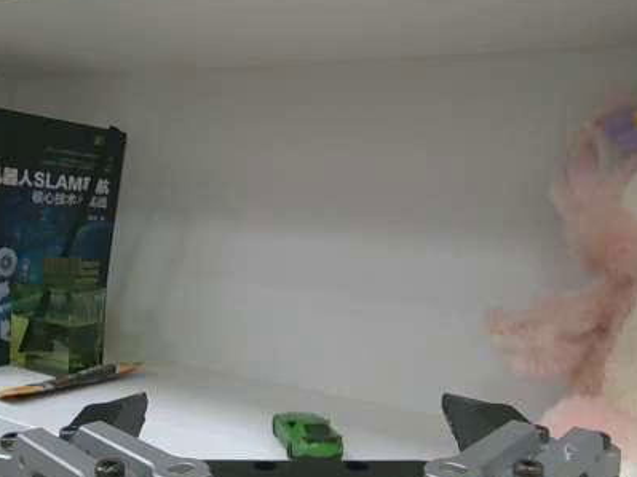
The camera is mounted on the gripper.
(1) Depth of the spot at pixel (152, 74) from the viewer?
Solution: 27.2 in
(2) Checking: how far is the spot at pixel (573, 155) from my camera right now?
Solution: 18.4 in
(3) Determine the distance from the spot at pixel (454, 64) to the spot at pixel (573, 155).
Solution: 5.8 in
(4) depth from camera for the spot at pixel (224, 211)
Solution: 25.9 in
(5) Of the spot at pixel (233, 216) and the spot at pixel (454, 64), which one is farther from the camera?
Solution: the spot at pixel (233, 216)
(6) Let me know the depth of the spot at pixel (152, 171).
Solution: 27.4 in
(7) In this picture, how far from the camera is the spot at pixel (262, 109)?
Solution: 25.1 in
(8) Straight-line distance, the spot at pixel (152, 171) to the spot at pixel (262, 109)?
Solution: 6.0 in
